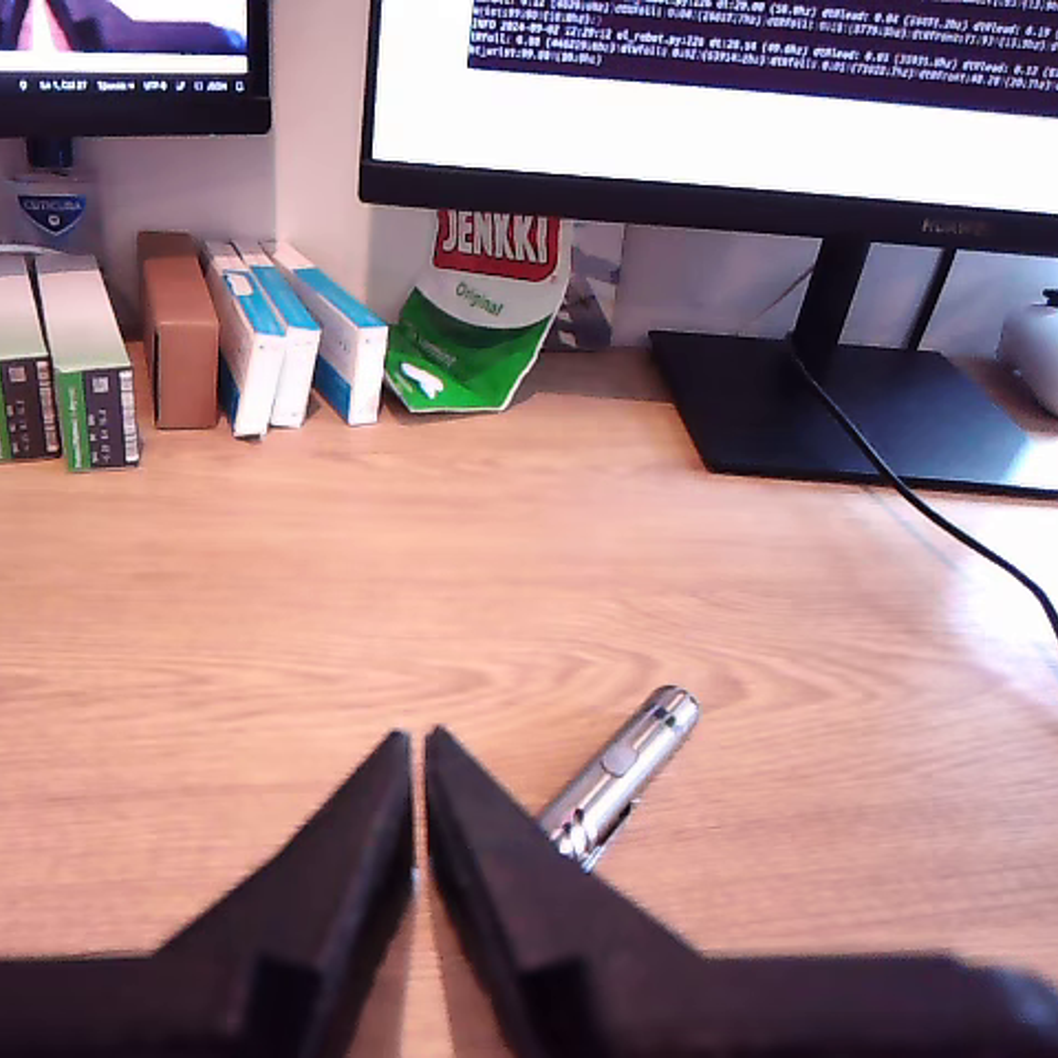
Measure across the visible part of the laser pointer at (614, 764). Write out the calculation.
True span ≈ 1.7 cm
Endpoints: (597, 751), (645, 787)
Span in the image = √((645 - 597)² + (787 - 751)²) = 60 px
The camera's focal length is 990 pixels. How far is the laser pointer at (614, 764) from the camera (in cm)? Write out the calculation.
Distance from the camera = focal length · true span / span in the image = 990 · 1.7 / 60 = 28.1 cm
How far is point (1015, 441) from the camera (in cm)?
53.6
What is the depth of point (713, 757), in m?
0.319
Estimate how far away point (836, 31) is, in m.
0.428
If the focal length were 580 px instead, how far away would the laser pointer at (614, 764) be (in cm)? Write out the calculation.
Distance from the camera = focal length · true span / span in the image = 580 · 1.7 / 60 = 16.4 cm
